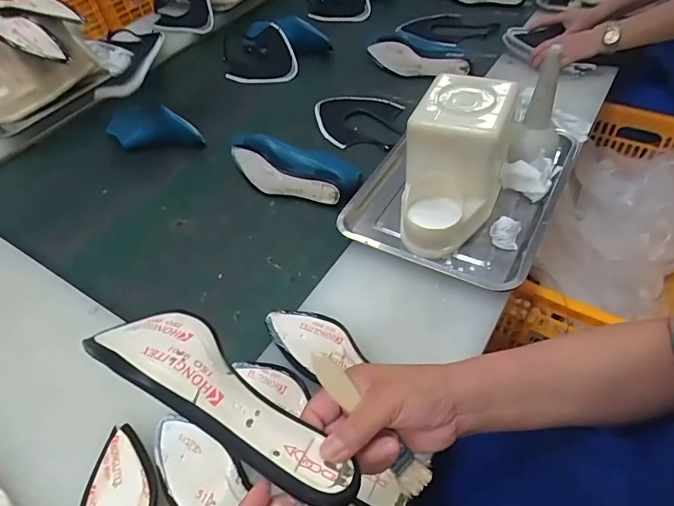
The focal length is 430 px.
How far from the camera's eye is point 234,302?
2.295 ft

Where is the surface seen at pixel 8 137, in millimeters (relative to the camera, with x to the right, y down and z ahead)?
(-794, -279, 1048)

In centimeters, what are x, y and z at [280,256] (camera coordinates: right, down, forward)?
(-9.9, 0.6, 76.0)

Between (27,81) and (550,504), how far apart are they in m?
1.330

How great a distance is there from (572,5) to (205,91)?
3.285ft

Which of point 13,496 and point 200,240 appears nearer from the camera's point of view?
point 13,496

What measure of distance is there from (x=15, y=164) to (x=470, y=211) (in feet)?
3.438

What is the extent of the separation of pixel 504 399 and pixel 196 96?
121.9 cm

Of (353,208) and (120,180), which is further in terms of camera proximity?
(120,180)

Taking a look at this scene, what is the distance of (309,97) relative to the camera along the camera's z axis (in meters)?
1.188

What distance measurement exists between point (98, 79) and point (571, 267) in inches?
49.80

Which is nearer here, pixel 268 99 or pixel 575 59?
pixel 575 59

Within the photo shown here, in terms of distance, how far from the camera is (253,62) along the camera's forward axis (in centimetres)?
124.4

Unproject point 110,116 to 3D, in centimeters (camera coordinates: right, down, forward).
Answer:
(-54.7, -32.9, 104.8)

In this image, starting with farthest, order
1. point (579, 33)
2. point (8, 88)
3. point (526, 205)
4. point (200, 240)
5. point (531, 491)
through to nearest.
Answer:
point (8, 88) > point (579, 33) > point (200, 240) > point (526, 205) > point (531, 491)

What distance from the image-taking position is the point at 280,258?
2.488 feet

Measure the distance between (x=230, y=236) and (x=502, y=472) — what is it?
58.4cm

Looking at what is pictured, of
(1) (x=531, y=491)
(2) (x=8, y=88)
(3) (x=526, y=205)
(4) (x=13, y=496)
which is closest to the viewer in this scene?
(1) (x=531, y=491)

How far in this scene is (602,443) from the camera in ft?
1.190

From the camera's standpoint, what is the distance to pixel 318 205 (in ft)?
2.721

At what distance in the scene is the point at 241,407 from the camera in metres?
0.306

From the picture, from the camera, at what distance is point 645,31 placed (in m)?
0.831

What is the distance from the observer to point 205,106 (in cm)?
126.1
